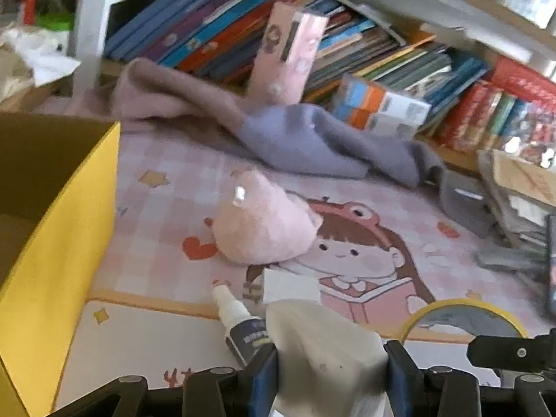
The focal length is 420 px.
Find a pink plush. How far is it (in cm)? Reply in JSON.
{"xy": [265, 224], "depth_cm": 35.7}
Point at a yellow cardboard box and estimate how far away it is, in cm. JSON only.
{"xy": [1, 206], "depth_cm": 30.9}
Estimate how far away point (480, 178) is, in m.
0.73
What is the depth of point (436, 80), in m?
0.69
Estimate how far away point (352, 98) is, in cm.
62.4
